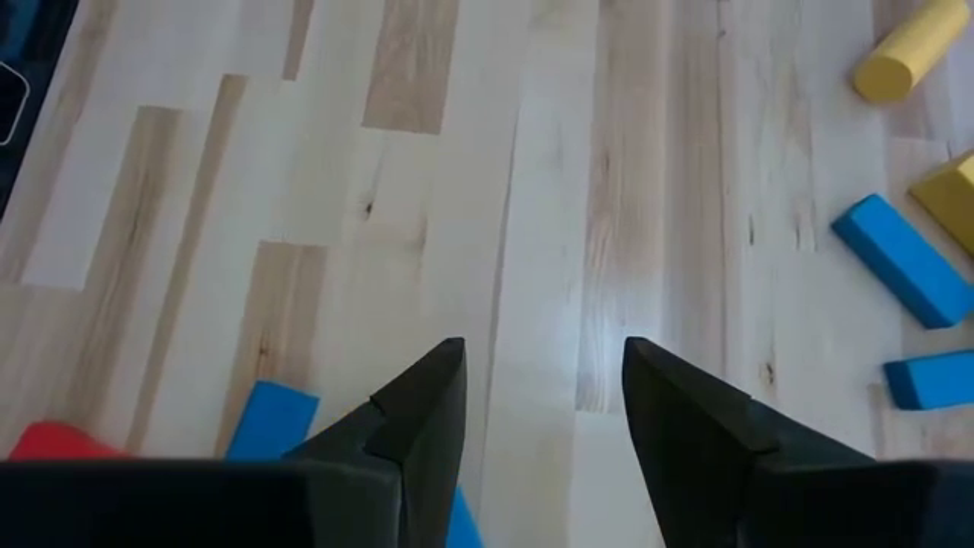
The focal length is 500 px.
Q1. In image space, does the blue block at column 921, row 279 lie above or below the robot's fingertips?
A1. above

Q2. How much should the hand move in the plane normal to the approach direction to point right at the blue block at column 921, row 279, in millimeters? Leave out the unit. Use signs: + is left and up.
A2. -213, -35

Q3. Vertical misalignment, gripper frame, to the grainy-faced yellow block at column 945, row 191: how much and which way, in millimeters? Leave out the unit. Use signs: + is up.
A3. 6

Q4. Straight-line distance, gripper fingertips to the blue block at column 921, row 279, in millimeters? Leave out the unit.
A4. 260

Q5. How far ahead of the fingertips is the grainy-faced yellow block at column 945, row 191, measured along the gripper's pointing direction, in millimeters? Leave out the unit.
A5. 172

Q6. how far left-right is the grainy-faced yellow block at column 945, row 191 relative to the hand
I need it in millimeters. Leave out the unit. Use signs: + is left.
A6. -235

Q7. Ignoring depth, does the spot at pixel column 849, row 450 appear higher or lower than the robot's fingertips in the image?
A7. lower

